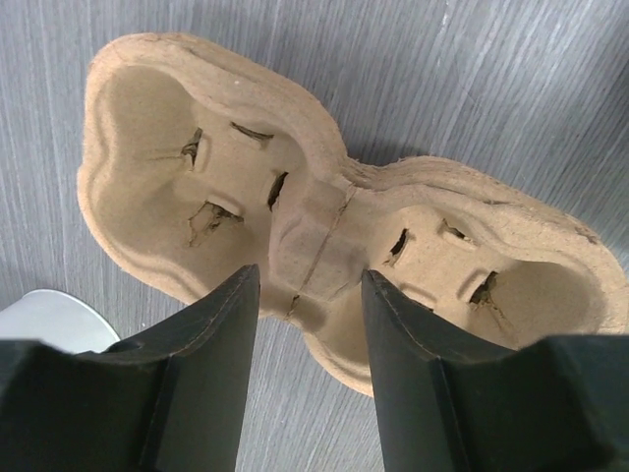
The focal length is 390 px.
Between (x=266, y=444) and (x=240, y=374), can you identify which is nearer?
(x=240, y=374)

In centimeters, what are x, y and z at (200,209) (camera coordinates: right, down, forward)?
(-5.9, -1.3, 19.5)

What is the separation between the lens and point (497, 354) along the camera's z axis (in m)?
0.069

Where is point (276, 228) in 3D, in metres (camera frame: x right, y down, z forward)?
(-0.016, -0.003, 0.154)

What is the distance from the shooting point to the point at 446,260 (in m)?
0.180

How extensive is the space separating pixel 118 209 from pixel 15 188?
14.9 cm

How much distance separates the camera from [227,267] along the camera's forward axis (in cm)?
17.9

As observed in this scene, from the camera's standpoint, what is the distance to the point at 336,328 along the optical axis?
0.558ft

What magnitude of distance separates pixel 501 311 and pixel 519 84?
0.322 feet

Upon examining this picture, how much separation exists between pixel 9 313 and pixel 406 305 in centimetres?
29.9

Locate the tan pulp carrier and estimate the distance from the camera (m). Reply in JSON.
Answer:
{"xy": [323, 216], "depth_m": 0.142}

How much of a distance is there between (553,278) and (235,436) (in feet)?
0.416

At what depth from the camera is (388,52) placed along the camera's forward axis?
167 mm

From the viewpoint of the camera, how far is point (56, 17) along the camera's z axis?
201mm

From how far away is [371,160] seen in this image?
19.0 cm

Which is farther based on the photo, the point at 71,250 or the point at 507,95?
the point at 71,250

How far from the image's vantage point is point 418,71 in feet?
0.550

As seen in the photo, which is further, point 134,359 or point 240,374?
point 240,374
